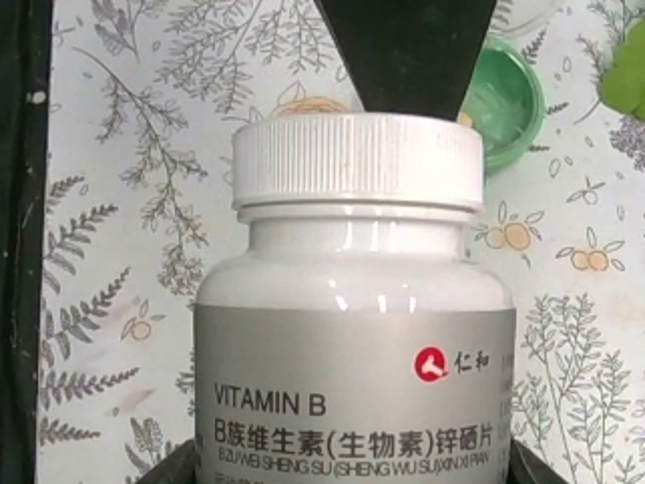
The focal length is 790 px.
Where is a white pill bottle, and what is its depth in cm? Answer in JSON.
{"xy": [354, 346], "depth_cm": 10.3}
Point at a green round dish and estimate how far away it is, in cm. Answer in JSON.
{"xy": [507, 101], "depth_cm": 35.6}
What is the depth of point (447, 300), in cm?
10.7
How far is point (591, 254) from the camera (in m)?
0.341
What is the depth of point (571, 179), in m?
0.353
